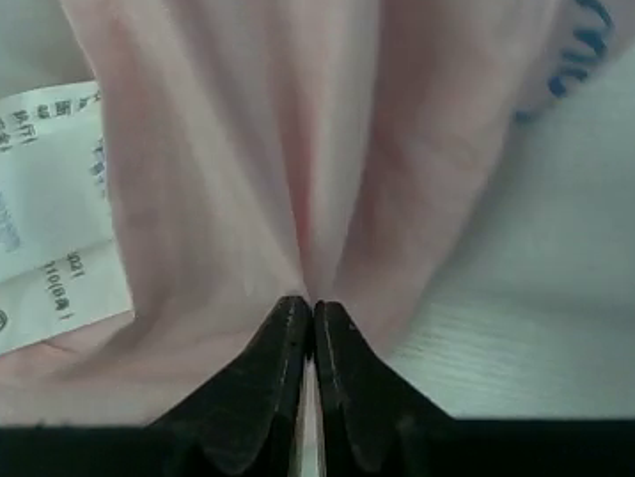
Identify the one closer to the camera: the spot at pixel x=339, y=424 or the spot at pixel x=364, y=245.
spot at pixel x=339, y=424

What's the range from the camera to the spot at pixel x=486, y=399? [centimetres] Number only.
24.0

Compute the depth of the spot at pixel x=582, y=282 in camera coordinates. [centimetres] Number only.
21.8

Work out how far the spot at pixel x=258, y=210 is from the camera's viewpoint. [centimetres] Number only.
19.1

Quick one: depth of the spot at pixel x=272, y=80? [centimetres] Number only.
19.1

Tell me the distance from the viewpoint to the spot at pixel x=607, y=151. [centimetres] Number only.
21.7

I need the actual distance from the spot at pixel x=364, y=245 to the spot at pixel x=607, y=151, not the on-screen one. [centimetres] Number only.
8.1

